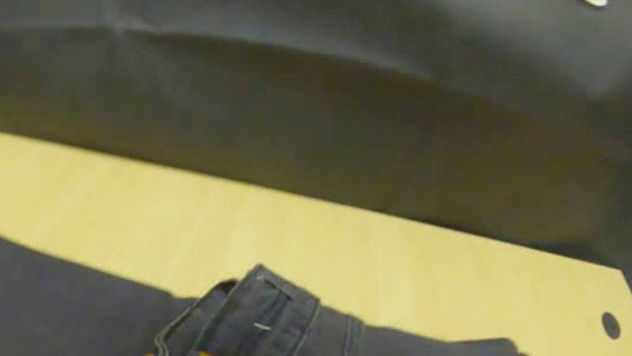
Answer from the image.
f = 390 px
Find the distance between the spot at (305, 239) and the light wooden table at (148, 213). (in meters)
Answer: It's about 0.162 m.
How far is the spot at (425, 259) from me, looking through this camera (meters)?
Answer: 0.407 m or so.
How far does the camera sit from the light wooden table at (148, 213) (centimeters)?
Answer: Looks like 34.8 cm.
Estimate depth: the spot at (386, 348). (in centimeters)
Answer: Around 26.9 cm.
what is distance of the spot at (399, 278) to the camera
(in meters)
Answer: It's about 0.368 m away.
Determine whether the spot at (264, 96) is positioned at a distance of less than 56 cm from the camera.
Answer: yes
